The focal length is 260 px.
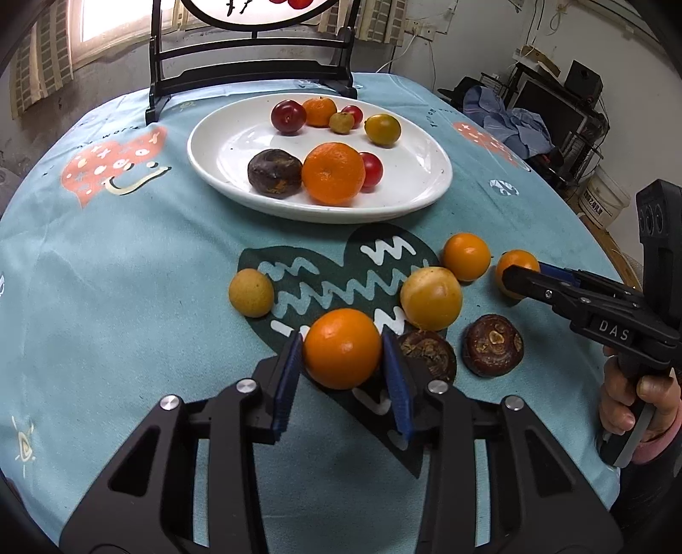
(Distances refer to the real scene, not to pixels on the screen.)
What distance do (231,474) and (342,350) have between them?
0.231ft

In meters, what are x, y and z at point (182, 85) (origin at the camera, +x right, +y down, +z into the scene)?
(-0.268, -0.313, 0.298)

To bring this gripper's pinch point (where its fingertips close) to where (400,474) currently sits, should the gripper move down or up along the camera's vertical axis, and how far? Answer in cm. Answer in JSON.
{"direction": "down", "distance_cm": 6.9}

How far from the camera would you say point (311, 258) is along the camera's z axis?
0.562ft

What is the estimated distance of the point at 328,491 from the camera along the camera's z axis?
0.091 m

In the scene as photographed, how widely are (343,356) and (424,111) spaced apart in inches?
19.01

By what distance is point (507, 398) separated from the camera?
0.209ft

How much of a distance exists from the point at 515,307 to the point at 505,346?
6.5 centimetres

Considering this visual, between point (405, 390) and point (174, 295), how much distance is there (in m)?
0.138

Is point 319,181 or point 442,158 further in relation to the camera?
point 442,158

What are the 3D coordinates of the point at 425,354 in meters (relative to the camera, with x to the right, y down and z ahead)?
(0.043, 0.043, 0.124)

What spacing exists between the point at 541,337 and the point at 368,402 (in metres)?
0.158

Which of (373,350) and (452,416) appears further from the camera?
(373,350)

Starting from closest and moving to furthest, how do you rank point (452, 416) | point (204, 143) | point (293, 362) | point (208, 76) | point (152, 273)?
point (452, 416) → point (293, 362) → point (152, 273) → point (204, 143) → point (208, 76)

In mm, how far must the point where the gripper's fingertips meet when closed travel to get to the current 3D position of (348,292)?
39

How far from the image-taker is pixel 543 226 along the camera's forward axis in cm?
25.6

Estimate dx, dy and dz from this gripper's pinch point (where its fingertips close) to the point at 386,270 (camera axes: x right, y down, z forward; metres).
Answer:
(0.032, -0.035, 0.049)

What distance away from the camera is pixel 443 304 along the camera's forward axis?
0.138 meters

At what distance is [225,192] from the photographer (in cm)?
15.5

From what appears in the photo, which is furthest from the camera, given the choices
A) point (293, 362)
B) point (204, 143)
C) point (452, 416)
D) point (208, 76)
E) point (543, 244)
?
point (208, 76)

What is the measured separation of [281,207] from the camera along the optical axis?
0.486 ft

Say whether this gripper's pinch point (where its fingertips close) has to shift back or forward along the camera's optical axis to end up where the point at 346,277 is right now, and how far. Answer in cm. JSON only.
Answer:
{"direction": "forward", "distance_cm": 3.8}

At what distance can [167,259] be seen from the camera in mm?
149

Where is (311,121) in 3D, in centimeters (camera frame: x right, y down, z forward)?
(-3.6, -17.9, 27.9)

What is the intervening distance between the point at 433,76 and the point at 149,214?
1.441 metres

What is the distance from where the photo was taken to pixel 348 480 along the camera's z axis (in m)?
0.097

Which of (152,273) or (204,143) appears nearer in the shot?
(152,273)
